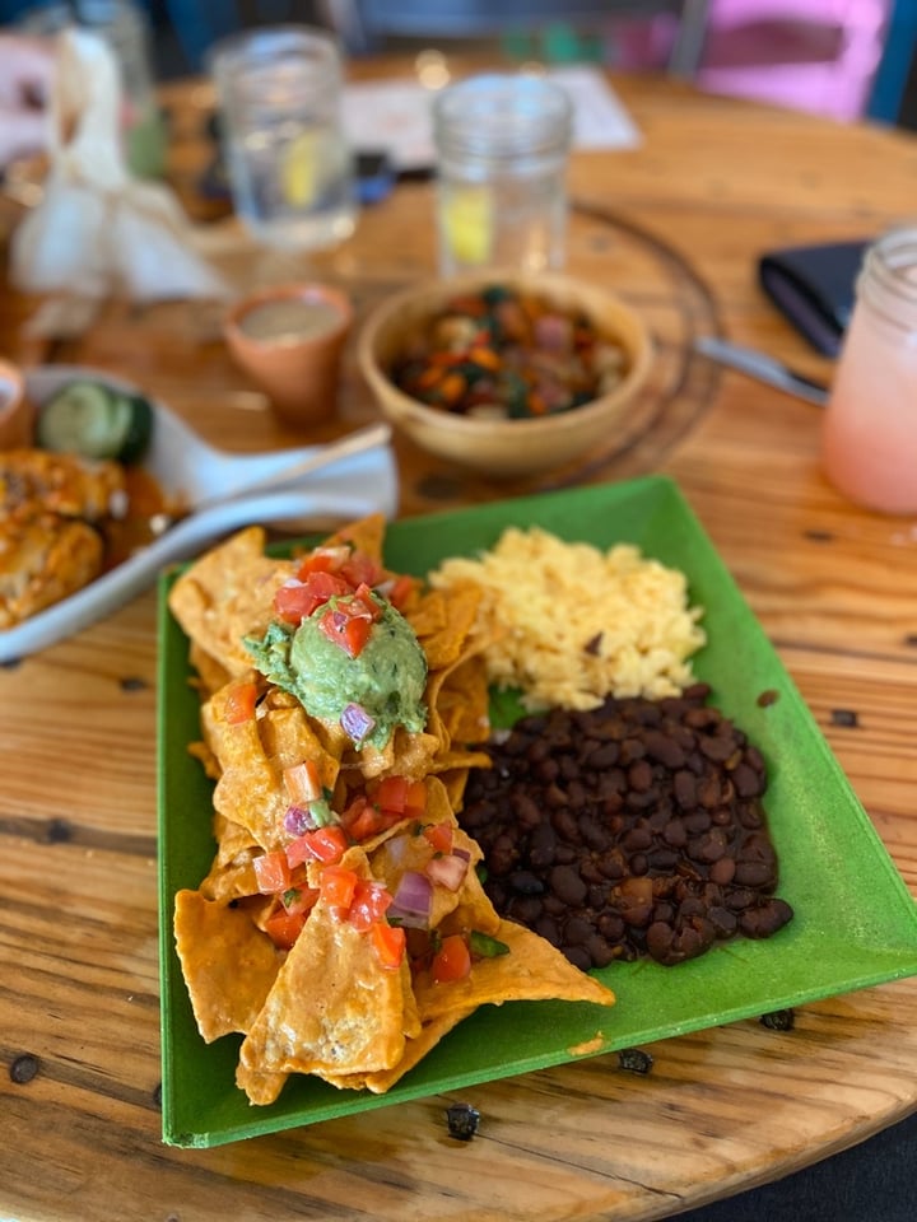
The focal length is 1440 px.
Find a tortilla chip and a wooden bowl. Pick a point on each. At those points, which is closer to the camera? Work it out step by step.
Tortilla chip: pixel (331, 1001), depth ≈ 46.9 cm
Wooden bowl: pixel (504, 434), depth ≈ 62.7 cm
Depths: 46.9 < 62.7
Answer: tortilla chip
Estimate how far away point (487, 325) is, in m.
0.692
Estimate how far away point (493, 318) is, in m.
0.697
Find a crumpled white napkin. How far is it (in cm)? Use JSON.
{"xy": [99, 208], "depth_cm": 78.8}
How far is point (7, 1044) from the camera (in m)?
0.496
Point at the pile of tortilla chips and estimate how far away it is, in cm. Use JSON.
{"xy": [251, 806], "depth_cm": 50.2}
